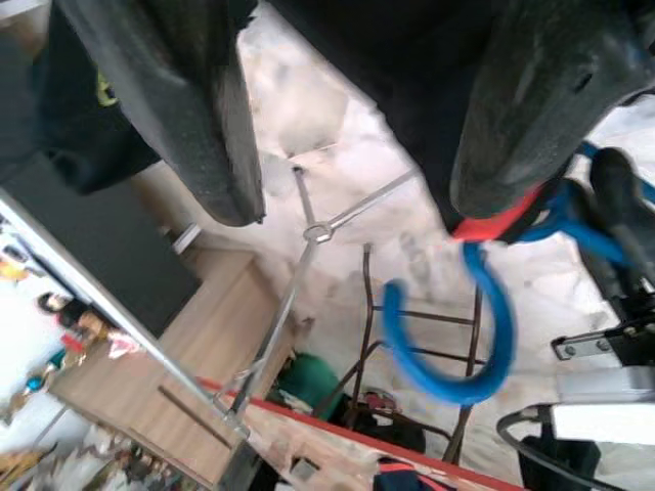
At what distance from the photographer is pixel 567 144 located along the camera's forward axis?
6.7 centimetres

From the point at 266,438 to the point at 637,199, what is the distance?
3.870 feet

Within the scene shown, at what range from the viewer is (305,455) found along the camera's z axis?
3.773 ft

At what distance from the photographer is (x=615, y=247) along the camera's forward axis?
0.200m

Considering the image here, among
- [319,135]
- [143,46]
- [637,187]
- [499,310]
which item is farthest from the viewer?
[319,135]

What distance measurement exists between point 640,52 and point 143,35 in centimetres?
7.2

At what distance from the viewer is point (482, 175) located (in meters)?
0.081

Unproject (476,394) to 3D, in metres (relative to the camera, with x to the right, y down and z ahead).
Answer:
(0.051, 0.047, 0.138)

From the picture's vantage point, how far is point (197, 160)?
6.5 cm

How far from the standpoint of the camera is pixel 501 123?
0.225ft

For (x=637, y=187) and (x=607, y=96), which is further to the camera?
(x=637, y=187)

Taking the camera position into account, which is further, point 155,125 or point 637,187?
point 637,187

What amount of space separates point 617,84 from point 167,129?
2.73 inches

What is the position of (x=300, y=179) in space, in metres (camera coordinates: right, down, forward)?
(-0.082, -0.232, 1.243)

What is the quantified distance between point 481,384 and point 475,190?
0.270ft

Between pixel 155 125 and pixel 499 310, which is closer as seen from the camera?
pixel 155 125

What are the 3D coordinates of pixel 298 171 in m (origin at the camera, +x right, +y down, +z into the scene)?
(-0.090, -0.262, 1.267)

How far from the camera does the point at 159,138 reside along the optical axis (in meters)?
0.062

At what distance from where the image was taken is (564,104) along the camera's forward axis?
6.2cm

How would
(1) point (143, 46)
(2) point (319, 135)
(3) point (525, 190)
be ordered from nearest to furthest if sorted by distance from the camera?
(1) point (143, 46), (3) point (525, 190), (2) point (319, 135)

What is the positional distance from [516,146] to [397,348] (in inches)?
3.76

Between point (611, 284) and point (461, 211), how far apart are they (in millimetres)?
198

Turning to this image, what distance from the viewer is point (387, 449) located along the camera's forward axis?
90.3 cm
